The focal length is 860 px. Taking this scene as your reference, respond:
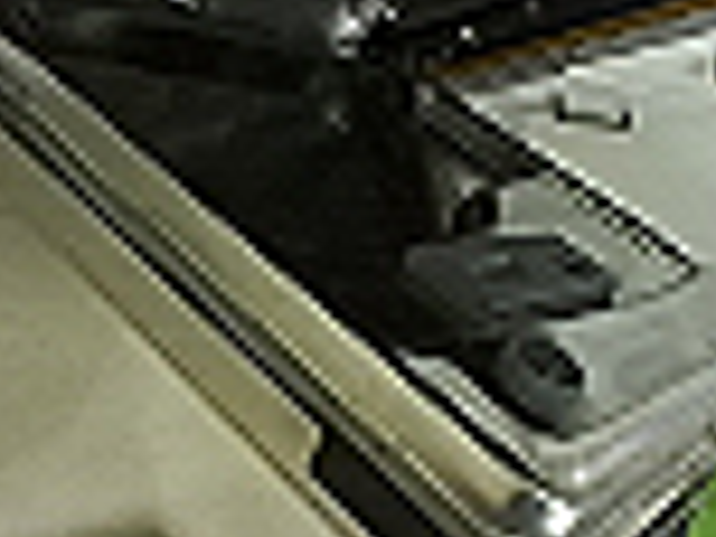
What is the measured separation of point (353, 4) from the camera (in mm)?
1209

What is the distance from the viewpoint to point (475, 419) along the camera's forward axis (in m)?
0.43

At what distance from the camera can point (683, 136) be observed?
1534 millimetres

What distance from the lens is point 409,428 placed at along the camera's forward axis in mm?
438

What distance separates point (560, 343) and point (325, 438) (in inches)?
5.87

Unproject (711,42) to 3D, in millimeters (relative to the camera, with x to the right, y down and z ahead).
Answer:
(419, -272, 978)

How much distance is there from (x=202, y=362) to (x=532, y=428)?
19.5 cm

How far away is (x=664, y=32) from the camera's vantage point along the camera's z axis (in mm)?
960

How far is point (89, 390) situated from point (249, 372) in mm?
594

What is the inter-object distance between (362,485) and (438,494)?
1.58 inches

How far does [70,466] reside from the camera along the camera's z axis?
0.99m

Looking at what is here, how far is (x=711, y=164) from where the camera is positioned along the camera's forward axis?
1498 millimetres

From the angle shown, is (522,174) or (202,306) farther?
(522,174)

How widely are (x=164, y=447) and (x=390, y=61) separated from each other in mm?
583

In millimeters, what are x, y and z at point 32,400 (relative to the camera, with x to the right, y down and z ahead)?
(-337, 142, 980)

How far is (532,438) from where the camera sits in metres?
0.43

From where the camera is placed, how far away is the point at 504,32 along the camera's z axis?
1.10 meters

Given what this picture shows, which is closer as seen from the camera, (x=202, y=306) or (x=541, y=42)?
(x=202, y=306)

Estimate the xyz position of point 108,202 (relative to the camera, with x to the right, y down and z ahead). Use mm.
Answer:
(-157, -42, 595)

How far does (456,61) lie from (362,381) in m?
0.79

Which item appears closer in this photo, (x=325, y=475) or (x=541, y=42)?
(x=325, y=475)
